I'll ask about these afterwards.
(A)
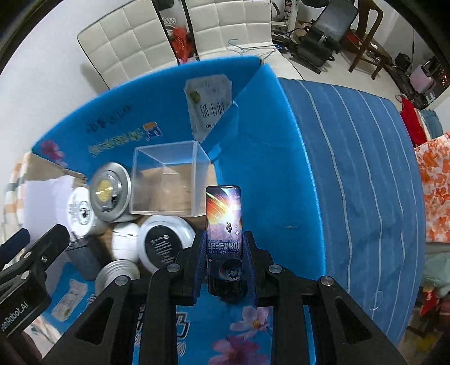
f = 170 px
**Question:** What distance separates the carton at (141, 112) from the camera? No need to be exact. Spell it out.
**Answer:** one hundred forty millimetres

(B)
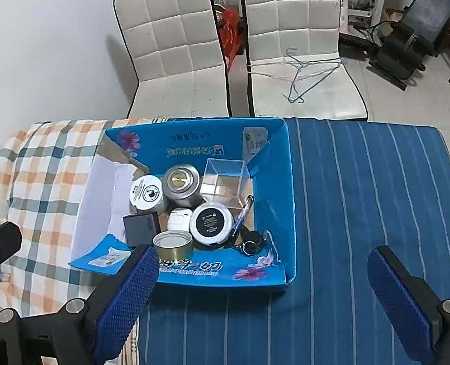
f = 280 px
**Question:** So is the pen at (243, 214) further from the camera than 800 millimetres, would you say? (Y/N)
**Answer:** N

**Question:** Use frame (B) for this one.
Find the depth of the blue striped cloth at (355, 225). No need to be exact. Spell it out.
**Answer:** four hundred twenty-seven millimetres

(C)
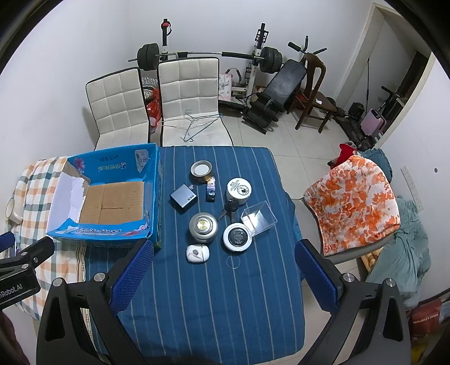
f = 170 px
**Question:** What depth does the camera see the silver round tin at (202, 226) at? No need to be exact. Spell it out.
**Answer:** three hundred eighty-eight millimetres

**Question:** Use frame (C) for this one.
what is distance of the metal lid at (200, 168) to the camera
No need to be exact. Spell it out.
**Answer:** four hundred ninety-seven millimetres

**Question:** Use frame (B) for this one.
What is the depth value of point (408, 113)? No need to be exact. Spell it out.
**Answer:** one thousand three hundred twenty-three millimetres

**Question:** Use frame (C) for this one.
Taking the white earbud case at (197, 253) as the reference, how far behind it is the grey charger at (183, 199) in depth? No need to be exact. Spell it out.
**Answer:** fifty-nine millimetres

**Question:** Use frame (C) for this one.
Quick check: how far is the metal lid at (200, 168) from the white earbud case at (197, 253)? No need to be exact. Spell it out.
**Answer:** two hundred thirty-nine millimetres

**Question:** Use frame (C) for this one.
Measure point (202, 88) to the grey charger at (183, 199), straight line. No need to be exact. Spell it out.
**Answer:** eight hundred seventy-three millimetres

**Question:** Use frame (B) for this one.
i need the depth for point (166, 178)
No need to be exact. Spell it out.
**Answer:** four hundred seventy-two millimetres

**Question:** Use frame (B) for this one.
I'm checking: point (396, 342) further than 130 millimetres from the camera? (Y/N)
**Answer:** Y

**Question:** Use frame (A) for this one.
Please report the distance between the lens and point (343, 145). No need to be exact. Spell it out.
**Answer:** one hundred ninety-six millimetres

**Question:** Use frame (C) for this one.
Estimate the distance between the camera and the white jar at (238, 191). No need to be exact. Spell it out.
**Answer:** four hundred sixty millimetres

